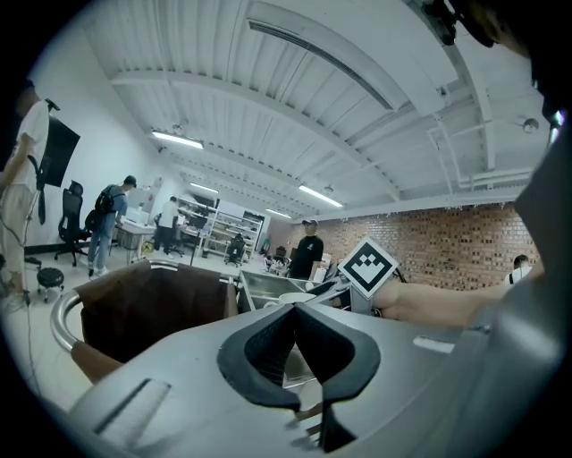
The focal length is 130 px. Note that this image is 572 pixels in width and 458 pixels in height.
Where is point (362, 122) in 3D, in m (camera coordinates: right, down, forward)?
(0.926, -1.327, 1.281)

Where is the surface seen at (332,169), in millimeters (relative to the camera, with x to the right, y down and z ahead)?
(882, -1161, 2425)

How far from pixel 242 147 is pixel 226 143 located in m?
0.370

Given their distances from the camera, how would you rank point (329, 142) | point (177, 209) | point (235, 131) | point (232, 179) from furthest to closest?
1. point (232, 179)
2. point (177, 209)
3. point (235, 131)
4. point (329, 142)

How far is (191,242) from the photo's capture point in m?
3.923

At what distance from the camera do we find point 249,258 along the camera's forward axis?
4.358 metres

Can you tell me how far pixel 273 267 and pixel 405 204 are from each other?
3.583m

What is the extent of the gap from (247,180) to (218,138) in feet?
5.744

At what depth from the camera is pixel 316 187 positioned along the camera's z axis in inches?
131.18

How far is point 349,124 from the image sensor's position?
1.391 metres

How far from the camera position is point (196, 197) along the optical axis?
412.1 centimetres

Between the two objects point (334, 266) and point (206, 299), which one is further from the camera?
point (334, 266)

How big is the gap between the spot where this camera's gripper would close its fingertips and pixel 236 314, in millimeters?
205

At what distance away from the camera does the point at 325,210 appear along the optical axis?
410.7 centimetres

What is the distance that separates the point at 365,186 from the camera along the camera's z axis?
257.0 centimetres

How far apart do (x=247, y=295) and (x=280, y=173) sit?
3.178 meters

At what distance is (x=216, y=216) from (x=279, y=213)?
2.084 metres

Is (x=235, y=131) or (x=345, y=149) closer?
(x=345, y=149)

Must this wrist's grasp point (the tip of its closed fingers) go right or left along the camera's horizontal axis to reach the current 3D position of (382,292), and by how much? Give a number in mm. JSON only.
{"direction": "right", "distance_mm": 142}

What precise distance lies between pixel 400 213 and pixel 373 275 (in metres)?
3.009

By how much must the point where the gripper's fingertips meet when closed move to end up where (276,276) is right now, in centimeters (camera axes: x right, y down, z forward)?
(-5.4, 14.8, 43.9)

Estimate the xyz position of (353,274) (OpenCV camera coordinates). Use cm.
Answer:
(9.5, 6.5, 17.8)

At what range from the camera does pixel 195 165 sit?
11.497 feet

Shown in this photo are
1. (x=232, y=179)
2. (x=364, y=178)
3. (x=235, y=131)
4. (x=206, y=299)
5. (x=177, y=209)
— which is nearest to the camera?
(x=206, y=299)

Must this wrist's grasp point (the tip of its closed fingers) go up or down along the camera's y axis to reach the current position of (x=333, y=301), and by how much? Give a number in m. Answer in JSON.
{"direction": "down", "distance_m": 0.059}

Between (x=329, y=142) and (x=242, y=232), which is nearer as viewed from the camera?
(x=329, y=142)

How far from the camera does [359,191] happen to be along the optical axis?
283.3cm
